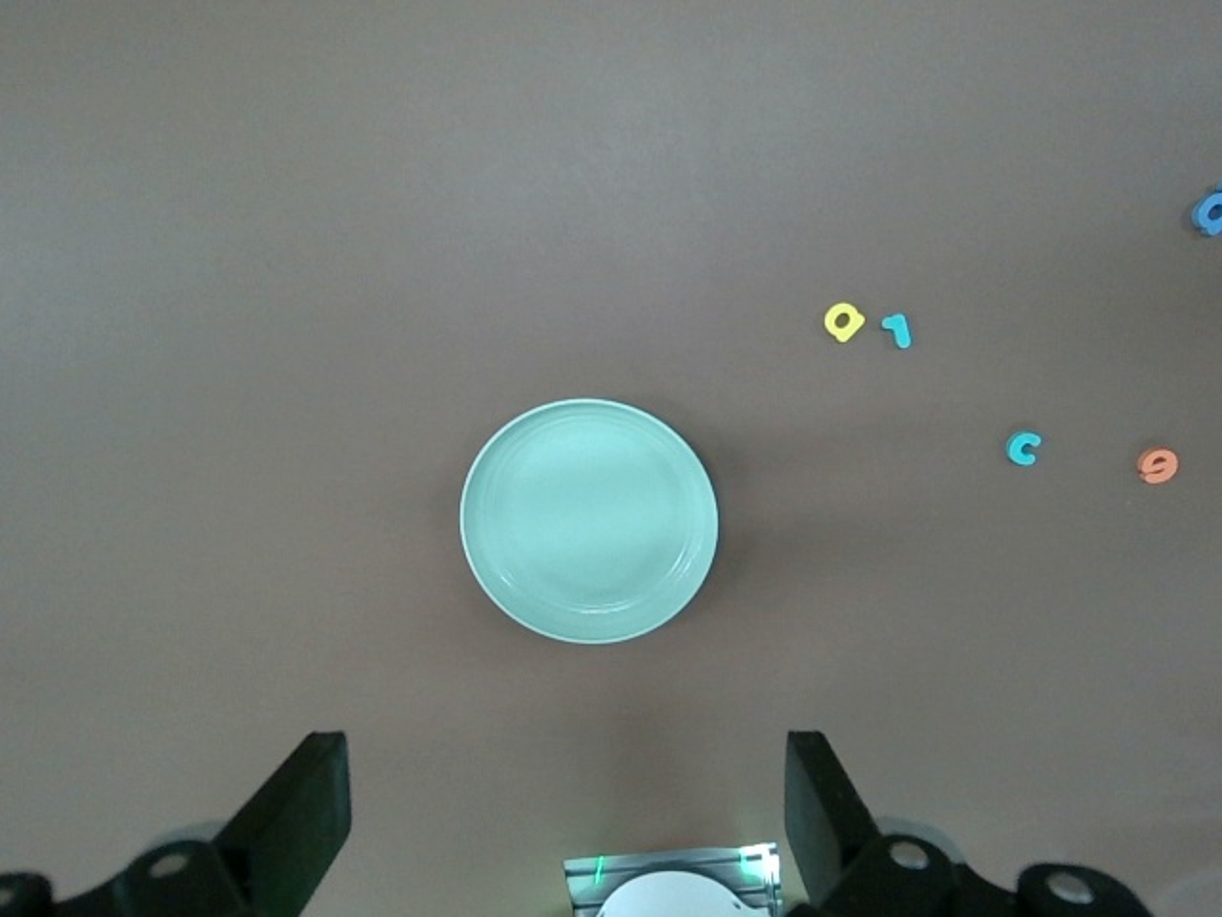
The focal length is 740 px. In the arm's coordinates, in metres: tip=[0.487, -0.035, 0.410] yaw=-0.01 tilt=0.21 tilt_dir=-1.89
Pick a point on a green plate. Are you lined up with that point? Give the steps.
Green plate: at (587, 514)
Spot straight below the gripper: (637, 395)
Error right in the picture ≈ -0.040 m
Error up in the picture ≈ -0.093 m
Picture right, in the arm's axes = (cos(yaw), sin(yaw)) = (cos(-0.01), sin(-0.01)) = (1.000, -0.010)
Picture up, in the arm's axes = (-sin(yaw), cos(yaw)) = (0.010, 1.000)
Move = error right × picture right + error up × picture up = -0.040 × (1.000, -0.010) + (-0.093) × (0.010, 1.000) = (-0.041, -0.093) m
Goal = tip + move = (0.487, -0.035) + (-0.041, -0.093) = (0.446, -0.128) m
Length of the move = √((-0.041)² + (-0.093)²) = 0.102 m
Lined up (within 0.02 m)? 0.102 ≥ 0.02, so no
